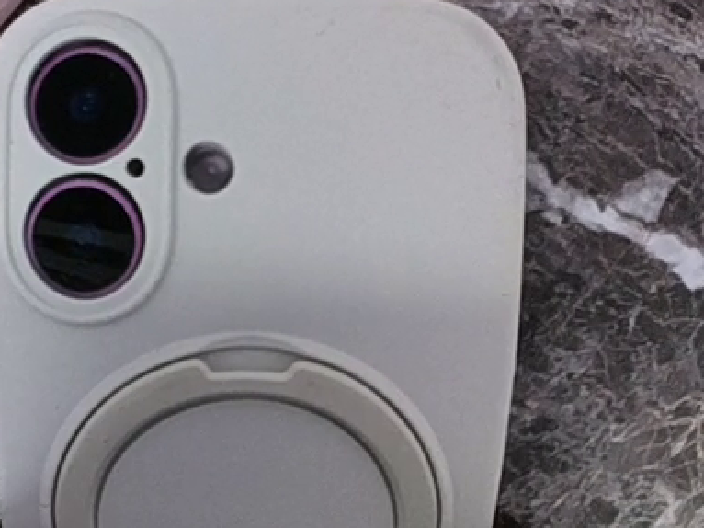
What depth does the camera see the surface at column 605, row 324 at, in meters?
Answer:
around 0.10 m
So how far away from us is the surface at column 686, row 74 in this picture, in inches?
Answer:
around 4 in
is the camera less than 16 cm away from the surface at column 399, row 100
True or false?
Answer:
true
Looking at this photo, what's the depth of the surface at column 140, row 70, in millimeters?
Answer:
around 74 mm
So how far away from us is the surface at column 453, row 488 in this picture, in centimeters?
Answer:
around 9 cm
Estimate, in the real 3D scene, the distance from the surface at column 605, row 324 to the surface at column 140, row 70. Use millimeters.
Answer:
around 84 mm
